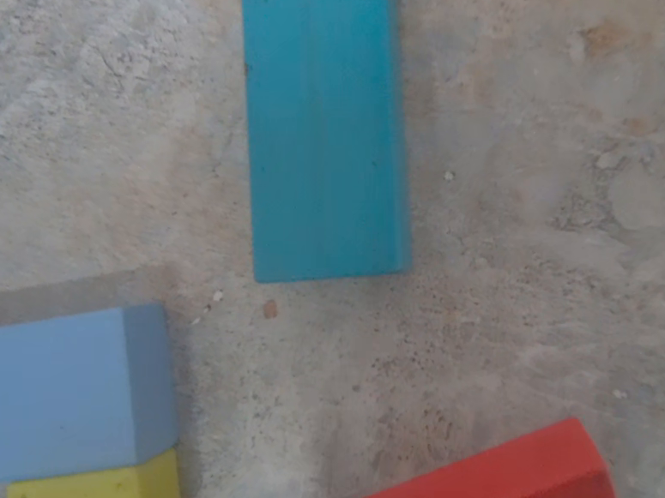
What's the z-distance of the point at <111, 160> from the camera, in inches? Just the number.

5.6

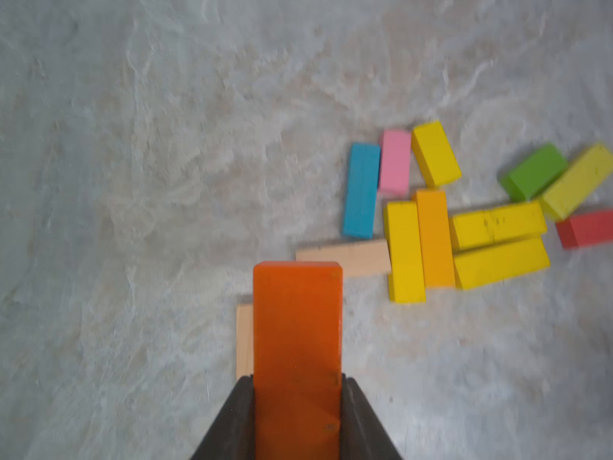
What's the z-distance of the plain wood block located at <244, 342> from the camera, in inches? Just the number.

9.0

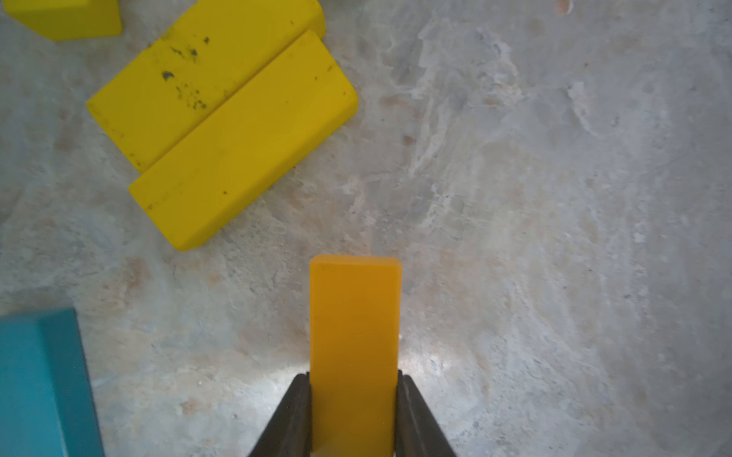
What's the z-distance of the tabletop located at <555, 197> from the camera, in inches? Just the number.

4.2

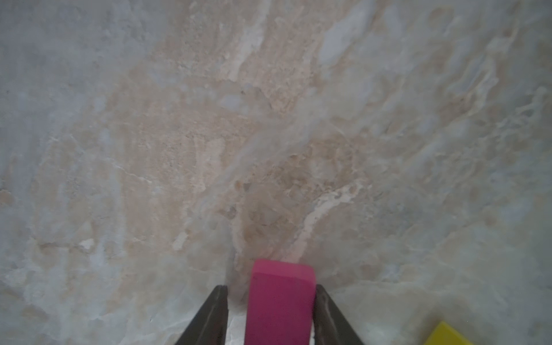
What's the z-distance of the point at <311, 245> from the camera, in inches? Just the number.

3.8

